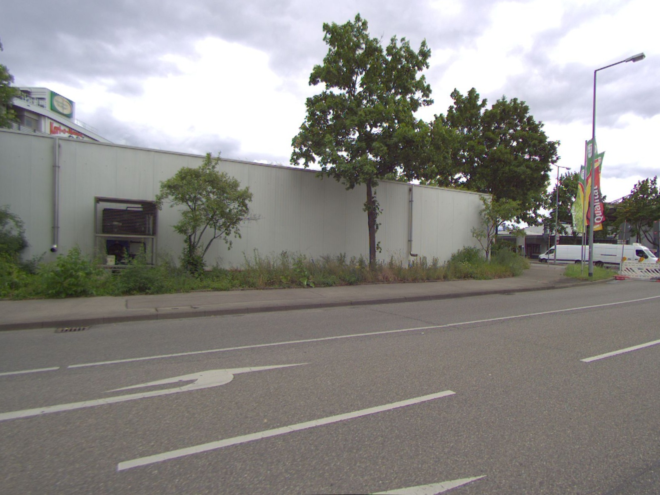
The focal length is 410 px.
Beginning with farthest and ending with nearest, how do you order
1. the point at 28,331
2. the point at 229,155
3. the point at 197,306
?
the point at 229,155
the point at 197,306
the point at 28,331

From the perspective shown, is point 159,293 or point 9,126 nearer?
point 159,293

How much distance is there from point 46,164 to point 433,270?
14619 mm

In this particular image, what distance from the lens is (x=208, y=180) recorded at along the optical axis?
13.5 metres

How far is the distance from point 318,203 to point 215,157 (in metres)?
5.54

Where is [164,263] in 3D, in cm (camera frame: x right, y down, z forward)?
(-529, 50, 1344)

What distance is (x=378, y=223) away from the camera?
19.8 m

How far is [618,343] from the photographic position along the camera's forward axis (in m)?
6.60

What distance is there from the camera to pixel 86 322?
27.5 ft

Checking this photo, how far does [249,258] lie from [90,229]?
5723mm

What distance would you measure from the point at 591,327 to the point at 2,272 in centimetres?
1380

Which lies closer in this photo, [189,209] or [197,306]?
[197,306]

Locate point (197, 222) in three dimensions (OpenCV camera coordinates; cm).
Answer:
(-404, -73, 1280)

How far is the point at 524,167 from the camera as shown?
2313 cm

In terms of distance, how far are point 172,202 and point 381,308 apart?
9201 millimetres

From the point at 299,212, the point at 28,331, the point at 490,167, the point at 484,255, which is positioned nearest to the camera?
the point at 28,331

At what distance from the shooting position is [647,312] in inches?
388

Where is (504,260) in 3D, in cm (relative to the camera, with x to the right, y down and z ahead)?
(938, 68, 2128)

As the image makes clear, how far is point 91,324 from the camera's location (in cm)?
819

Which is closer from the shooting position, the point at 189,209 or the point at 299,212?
the point at 189,209

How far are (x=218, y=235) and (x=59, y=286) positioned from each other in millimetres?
5996

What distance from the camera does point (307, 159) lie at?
15795mm

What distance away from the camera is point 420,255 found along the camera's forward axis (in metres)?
18.4
